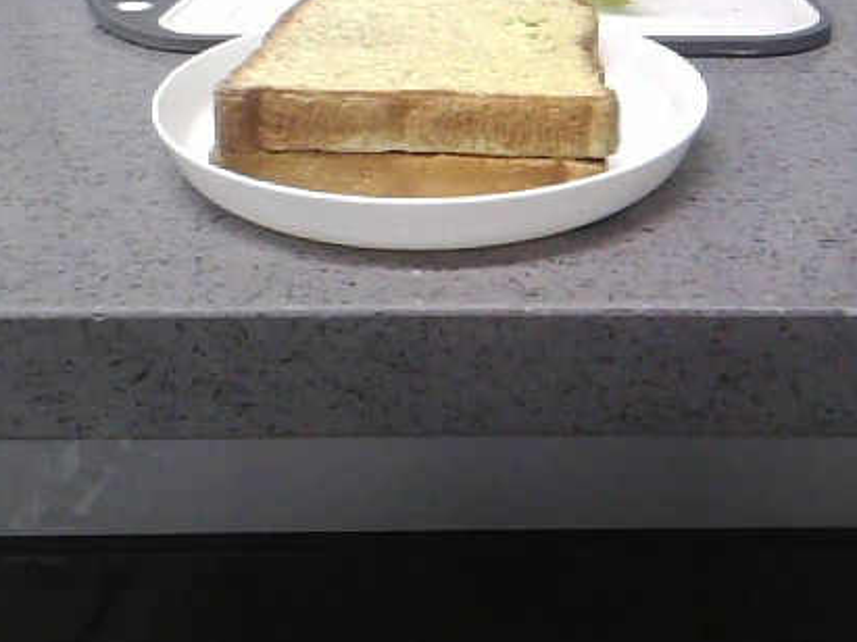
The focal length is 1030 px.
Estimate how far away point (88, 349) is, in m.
0.263
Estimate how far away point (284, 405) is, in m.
0.270
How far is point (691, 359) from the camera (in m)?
0.264
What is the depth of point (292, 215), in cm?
27.6
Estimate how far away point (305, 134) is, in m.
0.291
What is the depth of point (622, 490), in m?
0.307
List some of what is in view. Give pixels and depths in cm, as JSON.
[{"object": "white round plate", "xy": [655, 96], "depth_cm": 37.5}]
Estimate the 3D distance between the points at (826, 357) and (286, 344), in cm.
13.9
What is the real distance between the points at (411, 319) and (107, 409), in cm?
8.5
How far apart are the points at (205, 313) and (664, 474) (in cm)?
14.2
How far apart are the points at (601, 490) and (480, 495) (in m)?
0.036
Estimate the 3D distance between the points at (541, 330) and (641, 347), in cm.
2.6
